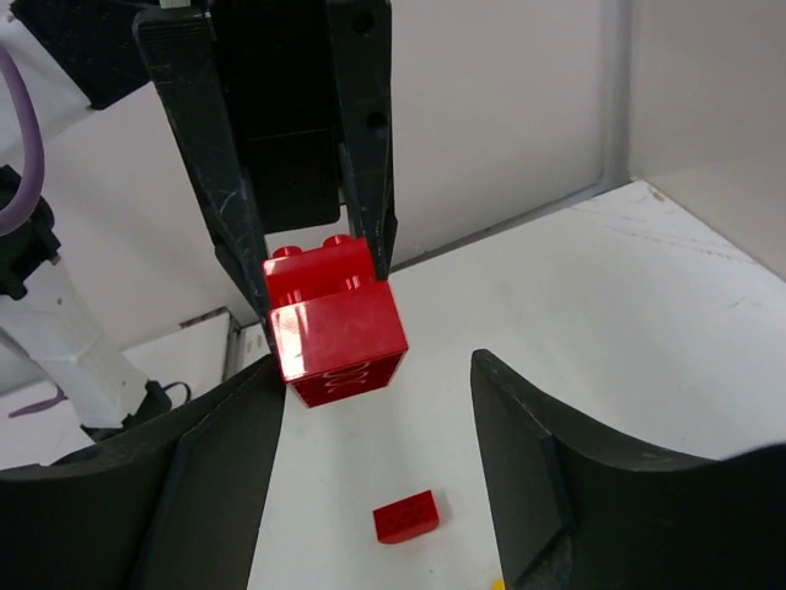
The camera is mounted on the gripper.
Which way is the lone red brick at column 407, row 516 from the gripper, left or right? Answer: Right.
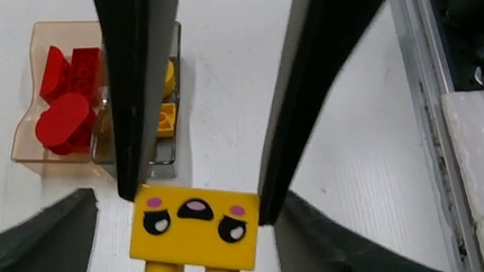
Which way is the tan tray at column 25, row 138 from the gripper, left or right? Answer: Left.
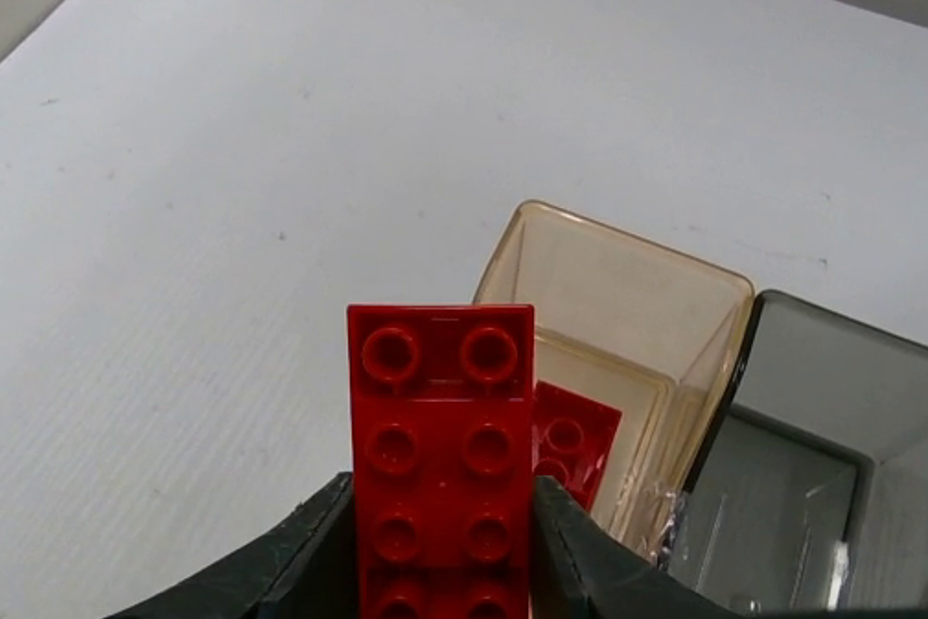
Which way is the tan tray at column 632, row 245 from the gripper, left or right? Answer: Right.
